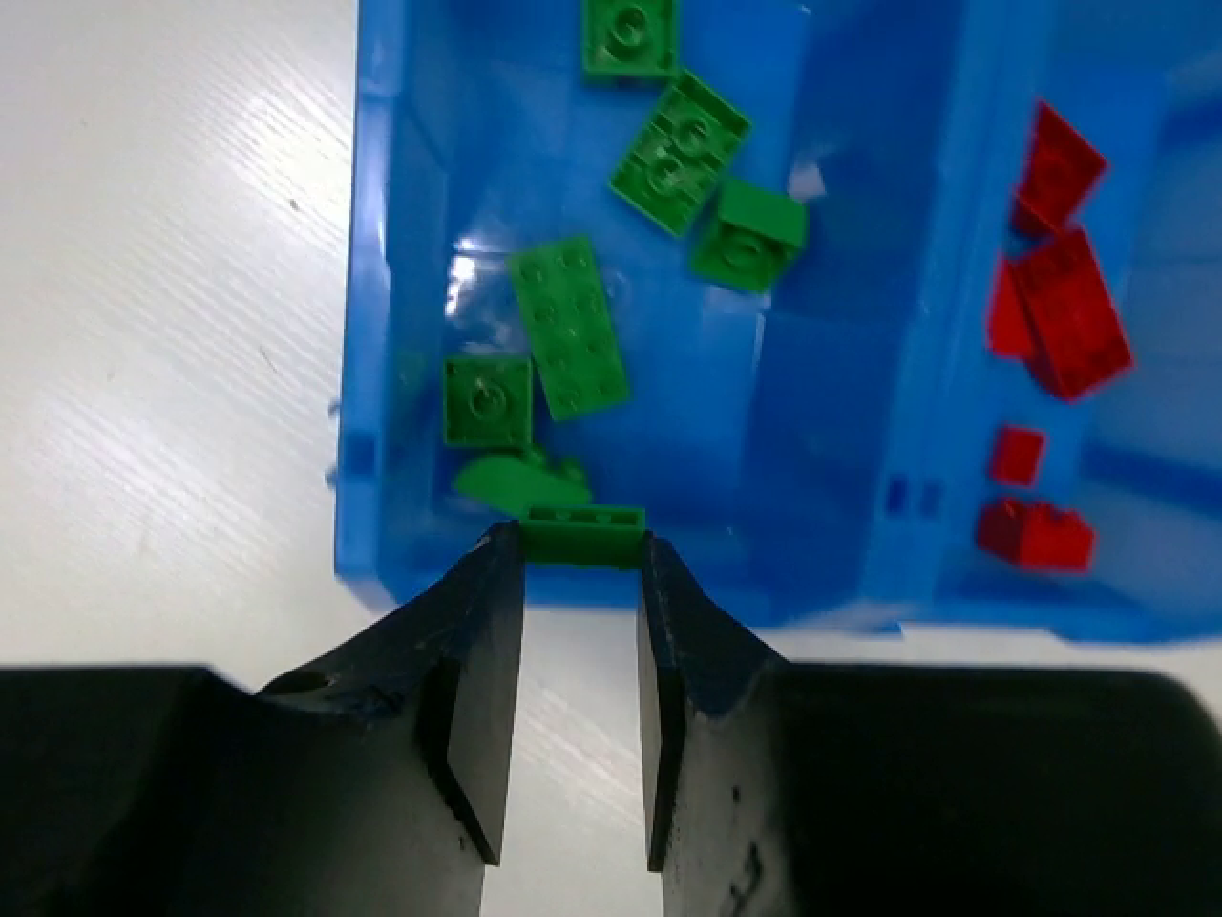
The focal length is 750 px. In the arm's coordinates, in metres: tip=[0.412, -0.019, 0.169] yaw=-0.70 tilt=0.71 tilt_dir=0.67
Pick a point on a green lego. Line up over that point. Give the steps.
Green lego: pixel (690, 142)
Spot straight below the gripper: (580, 549)
Error right in the image ≈ 0.055 m
Error up in the image ≈ 0.107 m
Image right, in the arm's axes = (cos(yaw), sin(yaw)) = (cos(-0.70), sin(-0.70)) = (0.765, -0.644)
Image up, in the arm's axes = (-sin(yaw), cos(yaw)) = (0.644, 0.765)
Move = error right × image right + error up × image up = 0.055 × (0.765, -0.644) + 0.107 × (0.644, 0.765) = (0.111, 0.046) m
New position = tip + move = (0.412, -0.019) + (0.111, 0.046) = (0.523, 0.027) m
Length of the move = √(0.111² + 0.046²) = 0.120 m
Lined up to begin with (within 0.02 m)? 0.120 ≥ 0.02, so no
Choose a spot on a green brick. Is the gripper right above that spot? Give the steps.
Green brick: pixel (753, 239)
Spot straight below the gripper: (580, 549)
Error right in the image ≈ 0.077 m
Error up in the image ≈ 0.074 m
Image right, in the arm's axes = (cos(yaw), sin(yaw)) = (cos(-0.70), sin(-0.70)) = (0.765, -0.644)
Image up, in the arm's axes = (-sin(yaw), cos(yaw)) = (0.644, 0.765)
Move = error right × image right + error up × image up = 0.077 × (0.765, -0.644) + 0.074 × (0.644, 0.765) = (0.107, 0.007) m
New position = tip + move = (0.412, -0.019) + (0.107, 0.007) = (0.519, -0.012) m
Length of the move = √(0.107² + 0.007²) = 0.107 m
Lined up (within 0.02 m)? 0.107 ≥ 0.02, so no
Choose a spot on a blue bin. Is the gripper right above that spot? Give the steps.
Blue bin: pixel (804, 434)
Spot straight below the gripper: (580, 549)
Error right in the image ≈ 0.088 m
Error up in the image ≈ 0.007 m
Image right, in the arm's axes = (cos(yaw), sin(yaw)) = (cos(-0.70), sin(-0.70)) = (0.765, -0.644)
Image up, in the arm's axes = (-sin(yaw), cos(yaw)) = (0.644, 0.765)
Move = error right × image right + error up × image up = 0.088 × (0.765, -0.644) + 0.007 × (0.644, 0.765) = (0.072, -0.051) m
New position = tip + move = (0.412, -0.019) + (0.072, -0.051) = (0.484, -0.070) m
Length of the move = √(0.072² + (-0.051)²) = 0.088 m
Lined up (within 0.02 m)? 0.088 ≥ 0.02, so no
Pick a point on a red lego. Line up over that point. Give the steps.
Red lego: pixel (1066, 167)
Spot straight below the gripper: (580, 549)
Error right in the image ≈ 0.200 m
Error up in the image ≈ 0.103 m
Image right, in the arm's axes = (cos(yaw), sin(yaw)) = (cos(-0.70), sin(-0.70)) = (0.765, -0.644)
Image up, in the arm's axes = (-sin(yaw), cos(yaw)) = (0.644, 0.765)
Move = error right × image right + error up × image up = 0.200 × (0.765, -0.644) + 0.103 × (0.644, 0.765) = (0.219, -0.050) m
New position = tip + move = (0.412, -0.019) + (0.219, -0.050) = (0.631, -0.069) m
Length of the move = √(0.219² + (-0.050)²) = 0.225 m
Lined up to begin with (within 0.02 m)? 0.225 ≥ 0.02, so no
